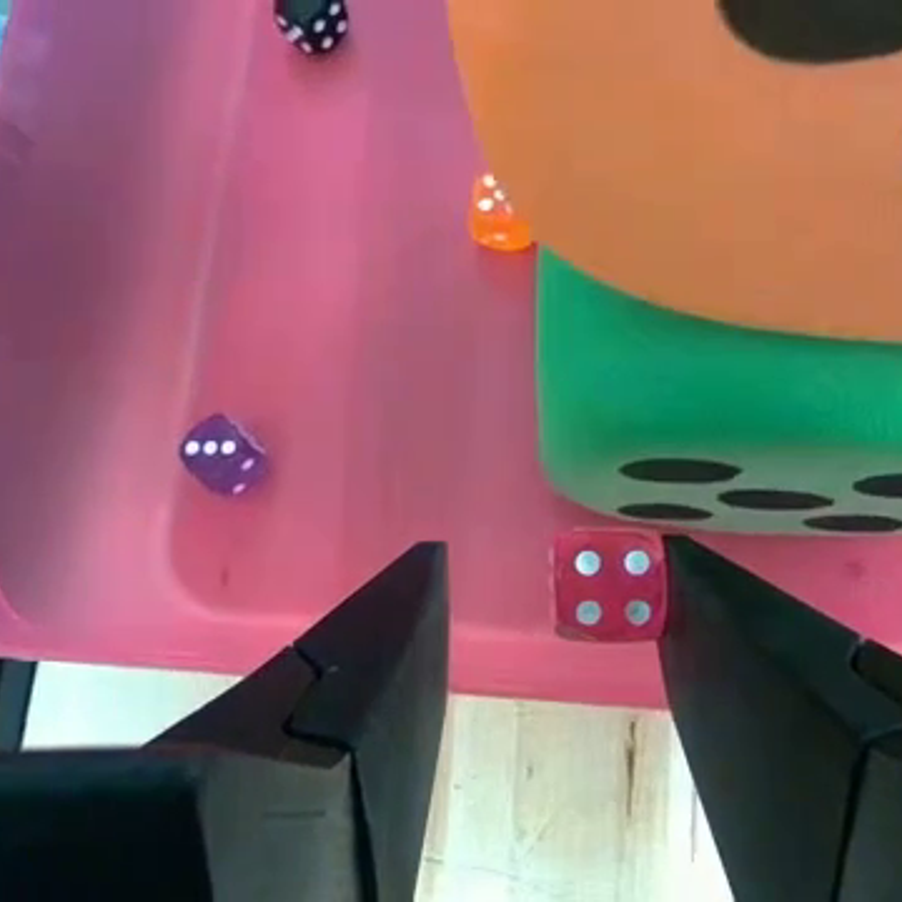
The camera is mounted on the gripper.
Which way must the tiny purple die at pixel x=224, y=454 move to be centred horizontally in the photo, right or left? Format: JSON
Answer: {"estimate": "right"}
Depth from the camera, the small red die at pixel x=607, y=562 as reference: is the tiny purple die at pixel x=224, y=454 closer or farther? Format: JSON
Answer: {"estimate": "farther"}
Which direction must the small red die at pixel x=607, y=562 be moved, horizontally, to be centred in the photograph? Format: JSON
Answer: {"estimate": "left"}
